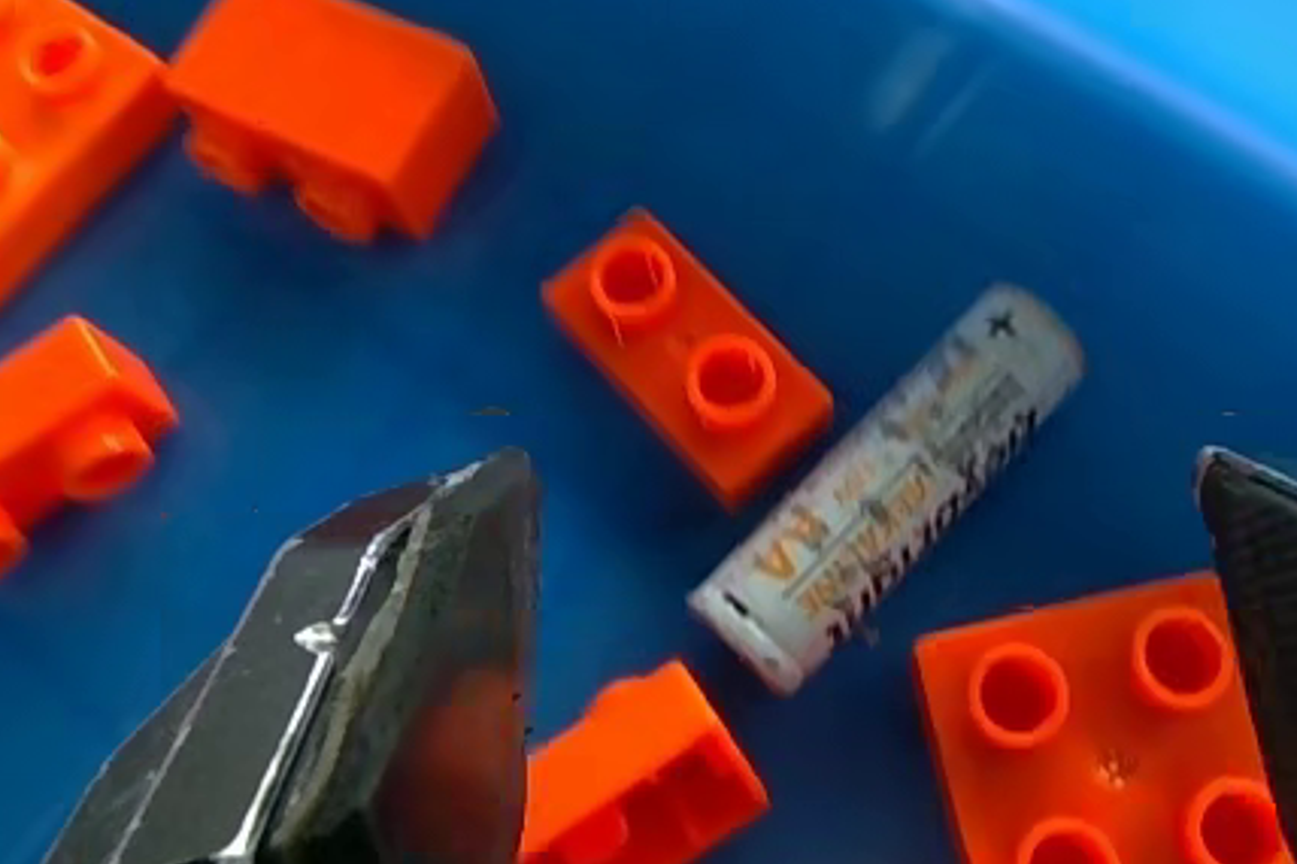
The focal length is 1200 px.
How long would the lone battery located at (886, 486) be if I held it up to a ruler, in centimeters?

5 cm

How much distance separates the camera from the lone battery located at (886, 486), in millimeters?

120 mm

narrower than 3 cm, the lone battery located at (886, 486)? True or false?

true

